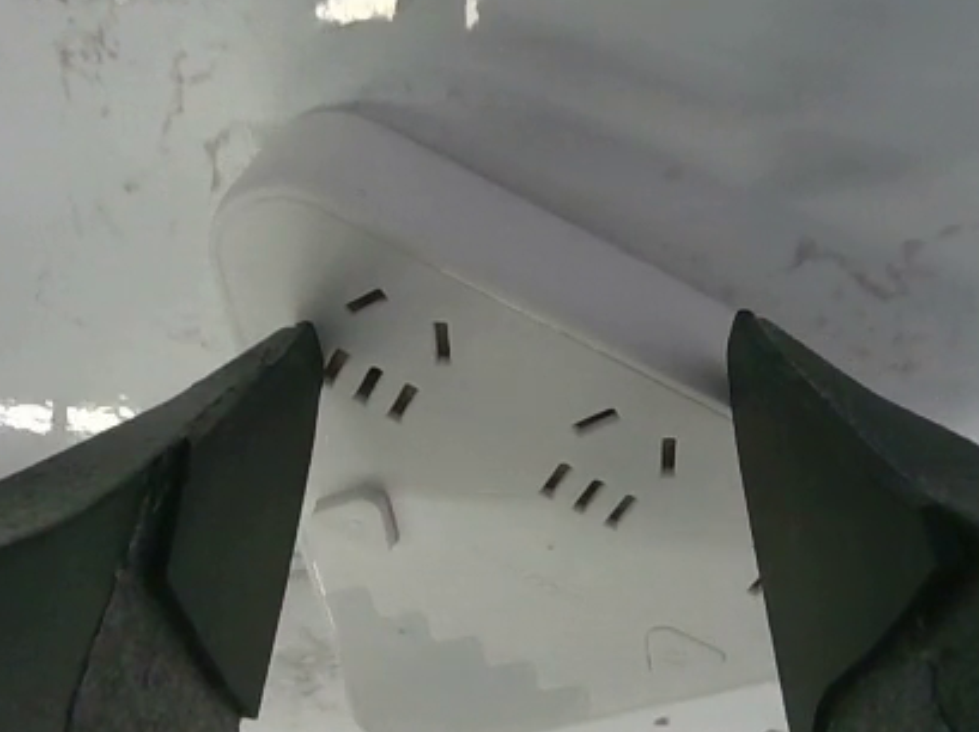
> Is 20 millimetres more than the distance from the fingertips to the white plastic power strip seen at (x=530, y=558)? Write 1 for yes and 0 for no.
0
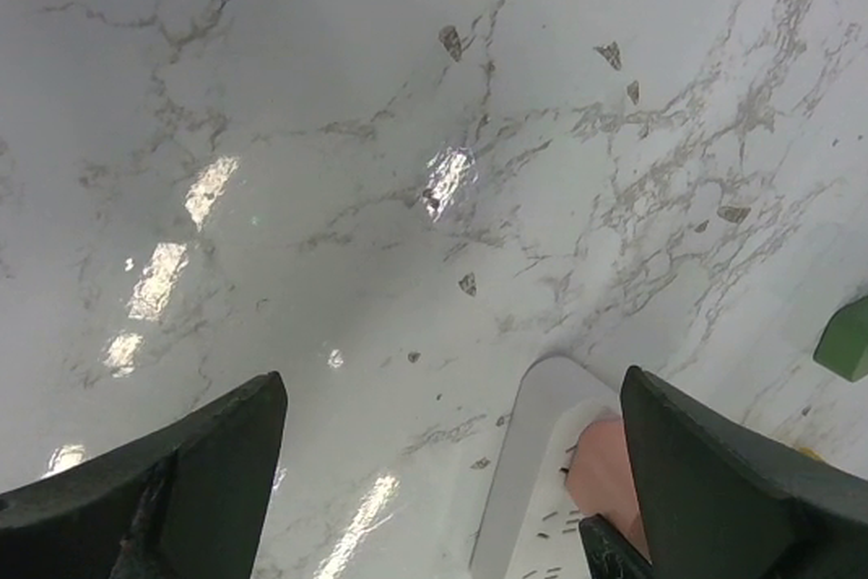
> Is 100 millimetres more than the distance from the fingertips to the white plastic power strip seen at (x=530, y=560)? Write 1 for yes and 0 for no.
0
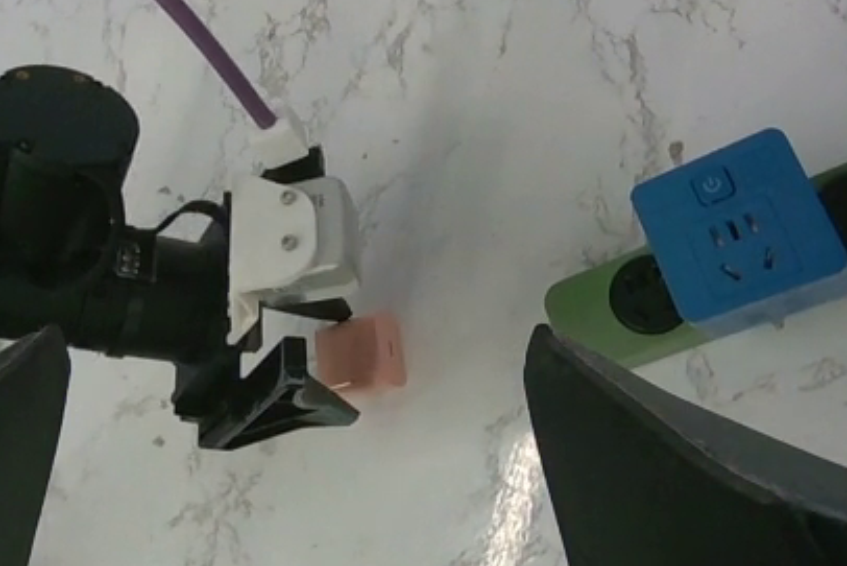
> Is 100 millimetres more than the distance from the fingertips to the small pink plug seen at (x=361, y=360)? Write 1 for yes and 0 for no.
0
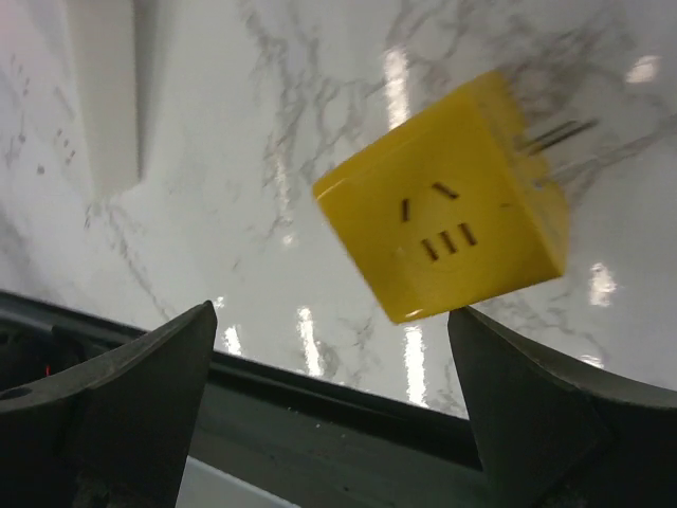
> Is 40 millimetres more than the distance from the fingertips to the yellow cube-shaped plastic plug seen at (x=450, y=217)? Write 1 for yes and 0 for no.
0
